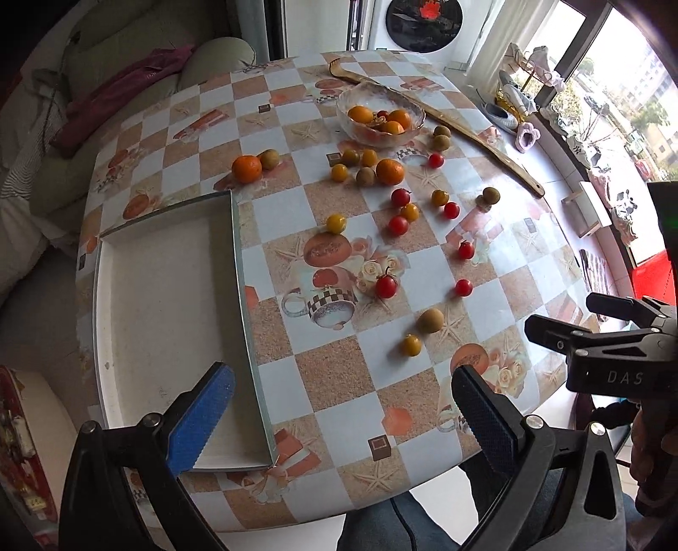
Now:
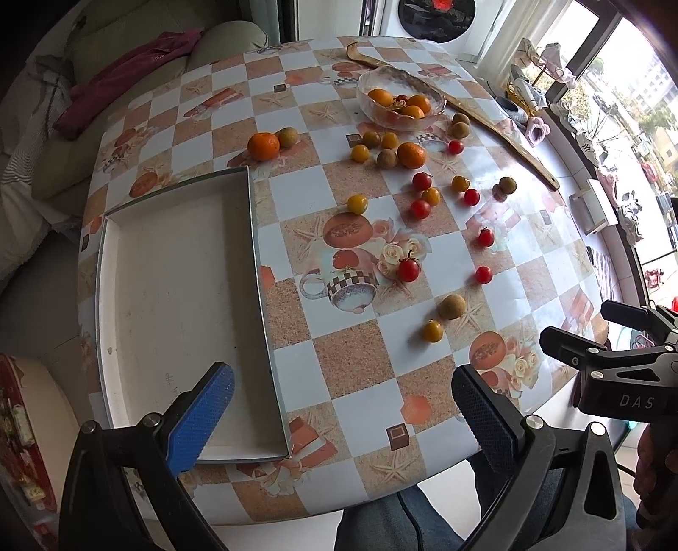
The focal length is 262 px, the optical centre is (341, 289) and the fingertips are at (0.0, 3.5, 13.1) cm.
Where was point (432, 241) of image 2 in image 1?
[410, 257]
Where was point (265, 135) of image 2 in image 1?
[247, 158]
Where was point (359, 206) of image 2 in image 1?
[337, 225]
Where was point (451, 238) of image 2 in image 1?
[430, 252]
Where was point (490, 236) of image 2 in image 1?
[470, 249]
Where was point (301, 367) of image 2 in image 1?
[283, 382]
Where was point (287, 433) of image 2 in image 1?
[271, 444]
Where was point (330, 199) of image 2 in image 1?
[311, 219]
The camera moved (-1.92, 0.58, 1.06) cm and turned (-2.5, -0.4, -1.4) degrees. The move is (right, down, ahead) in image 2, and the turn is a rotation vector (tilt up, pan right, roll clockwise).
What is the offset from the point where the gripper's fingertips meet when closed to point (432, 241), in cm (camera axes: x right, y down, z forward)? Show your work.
In image 1: (410, 257)
Lens distortion: too large to triangulate
Estimated depth ≈ 27.5 cm
Right of the camera ≈ 10.0 cm
Down from the camera ≈ -5.3 cm
From the fingertips = (right, down, depth) − fingertips = (10.0, -5.3, 27.5) − (0.0, 3.5, 13.1) = (10.0, -8.8, 14.4) cm
Between the fingers? no
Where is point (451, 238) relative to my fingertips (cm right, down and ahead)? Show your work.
In image 1: (430, 252)
Lens distortion: too large to triangulate
Estimated depth ≈ 27.8 cm
Right of the camera ≈ 12.6 cm
Down from the camera ≈ -5.9 cm
From the fingertips = (right, down, depth) − fingertips = (12.6, -5.9, 27.8) − (0.0, 3.5, 13.1) = (12.6, -9.4, 14.7) cm
Between the fingers? no
